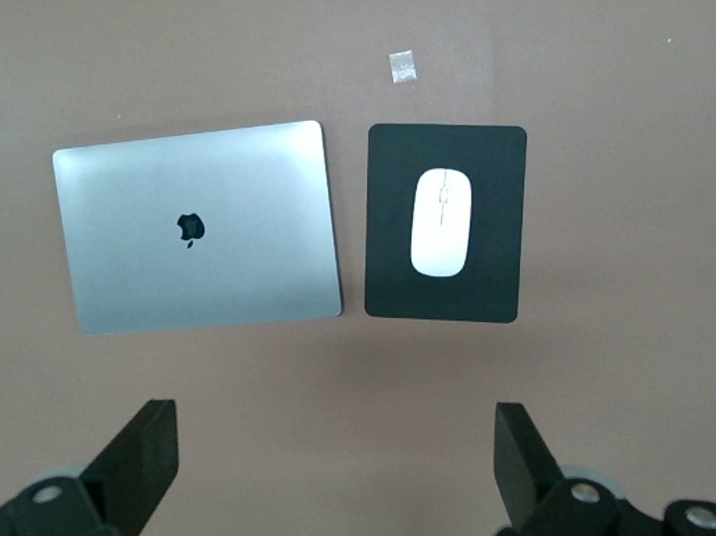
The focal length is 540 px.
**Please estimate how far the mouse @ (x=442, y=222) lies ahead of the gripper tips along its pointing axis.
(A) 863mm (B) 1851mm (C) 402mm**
(C)

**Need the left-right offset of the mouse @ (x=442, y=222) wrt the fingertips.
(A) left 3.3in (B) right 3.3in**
(B)

